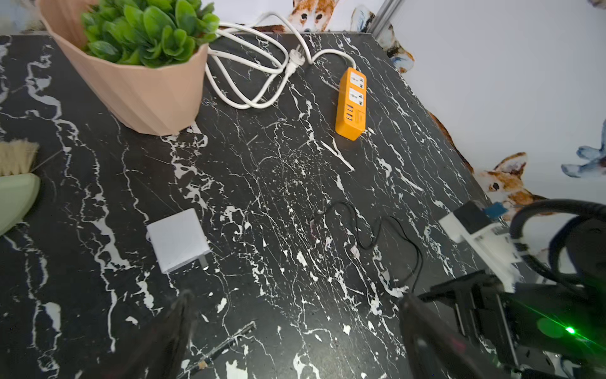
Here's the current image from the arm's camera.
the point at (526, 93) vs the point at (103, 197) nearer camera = The point at (103, 197).
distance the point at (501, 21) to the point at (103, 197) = 76.6 centimetres.
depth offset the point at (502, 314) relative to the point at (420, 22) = -36.8 centimetres.
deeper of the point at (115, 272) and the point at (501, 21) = The point at (501, 21).
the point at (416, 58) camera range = 59.9 centimetres.
